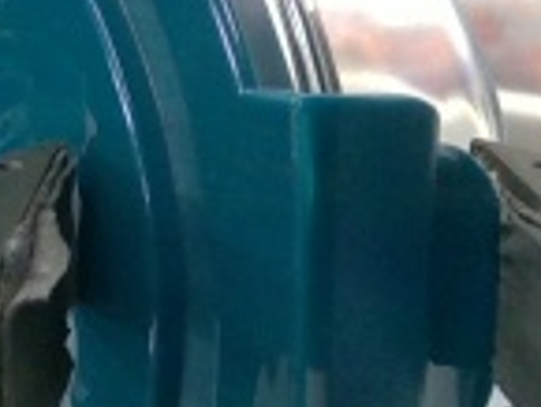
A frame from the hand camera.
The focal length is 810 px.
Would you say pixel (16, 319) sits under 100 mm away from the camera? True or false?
True.

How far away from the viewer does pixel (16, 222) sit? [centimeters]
Pixel (16, 222) sits about 7.4 cm away.

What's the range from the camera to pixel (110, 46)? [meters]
The depth is 0.089 m.

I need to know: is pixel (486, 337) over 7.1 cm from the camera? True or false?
True.

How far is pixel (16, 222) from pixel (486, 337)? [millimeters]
roughly 51 mm

